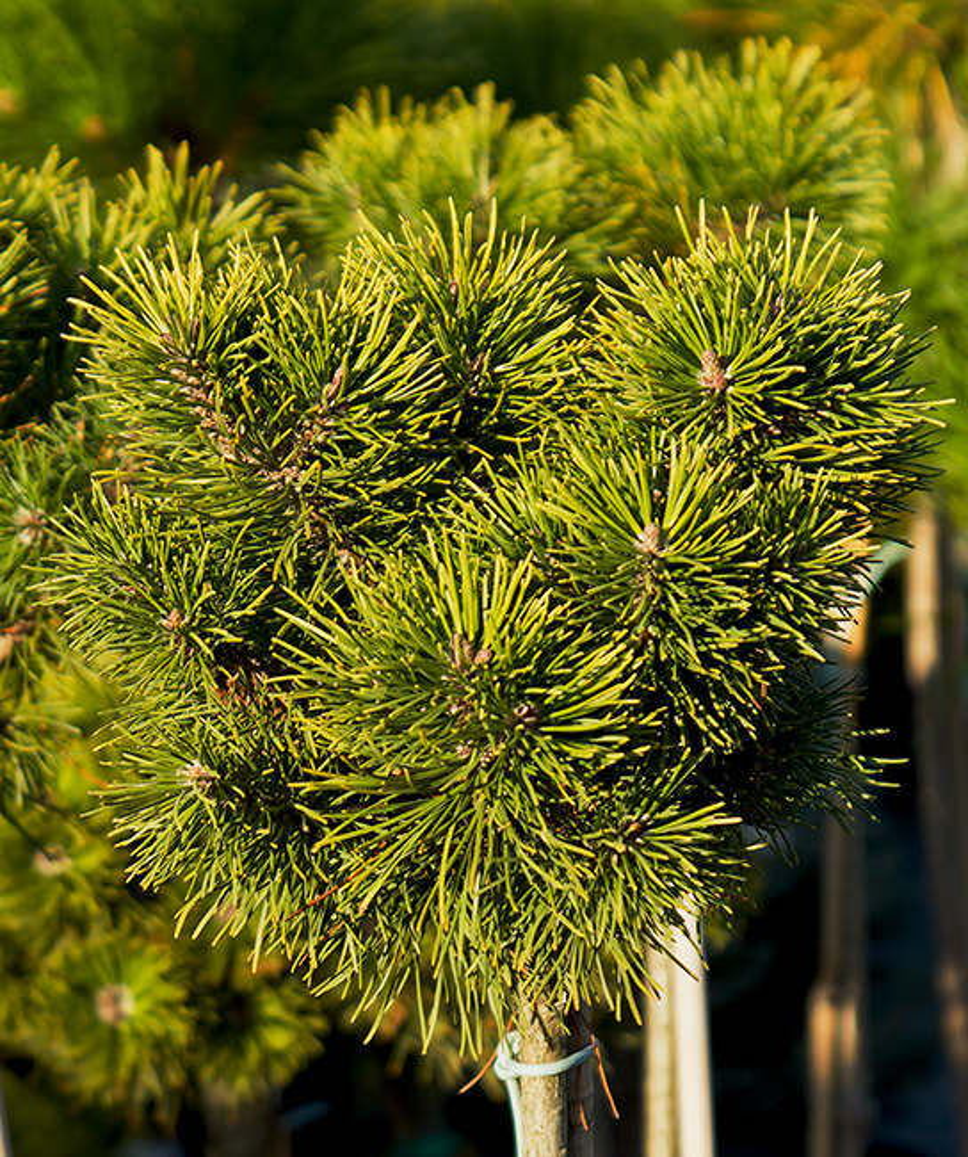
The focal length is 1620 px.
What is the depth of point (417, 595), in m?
0.444
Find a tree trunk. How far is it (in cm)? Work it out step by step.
Position in the image: (543, 1088)
Edge pixels: (543, 1004), (543, 1156)
Apparent span = 1156 - 1004 = 152 px
Real span ~ 4.8 cm
Distance from the camera = focal length * real span / apparent span = 1620 * 4.8 / 152 = 51.2 cm
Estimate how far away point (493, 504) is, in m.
0.467
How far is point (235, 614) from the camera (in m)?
0.474
